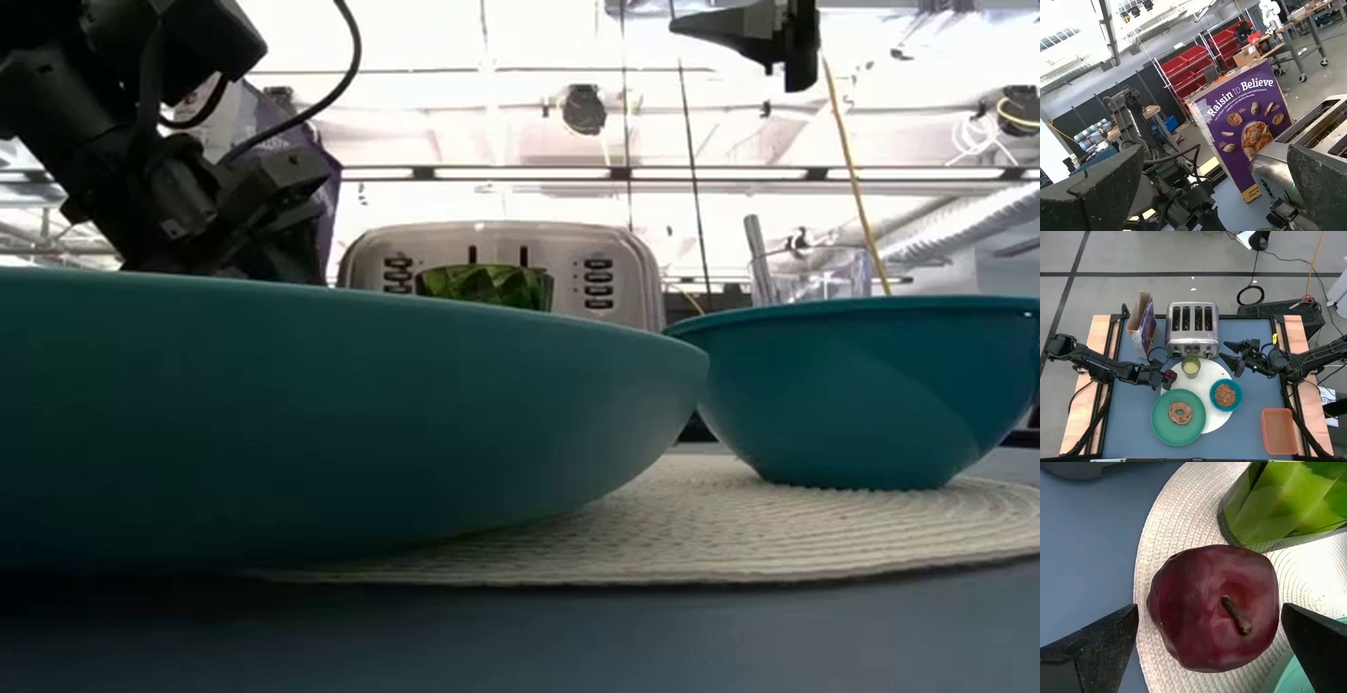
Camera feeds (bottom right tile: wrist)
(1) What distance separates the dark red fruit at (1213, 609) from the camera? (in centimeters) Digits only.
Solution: 8.6
